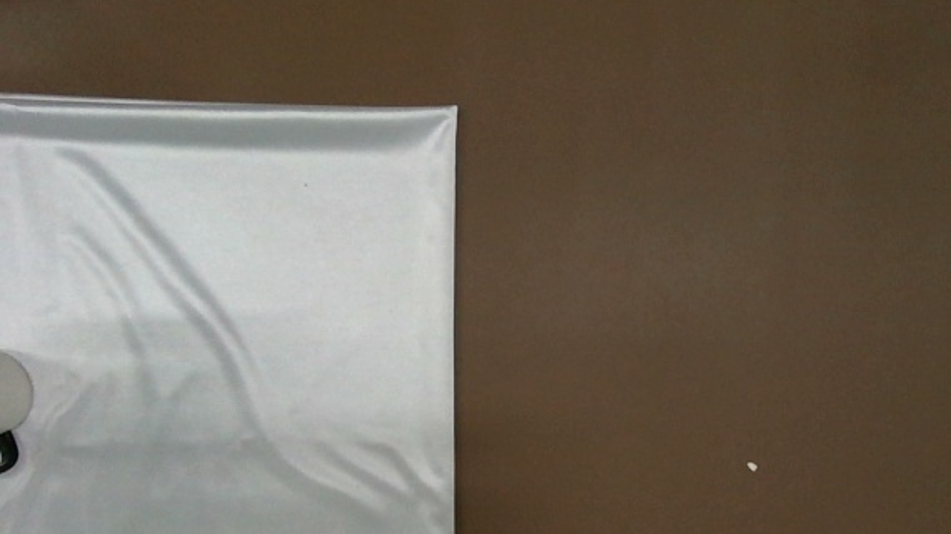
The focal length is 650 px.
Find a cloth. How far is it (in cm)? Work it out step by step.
Pixel: (227, 272)
Edges: (24, 424), (453, 425)
Size in pixels = sqrt((453 - 24)**2 + (425 - 424)**2) = 429 px
Actual size ~ 42.9 cm
Distance = focal length * actual size / size in pixels = 650 * 42.9 / 429 = 65.0 cm
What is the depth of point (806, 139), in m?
0.645
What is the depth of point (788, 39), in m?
0.641
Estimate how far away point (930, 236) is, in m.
0.650
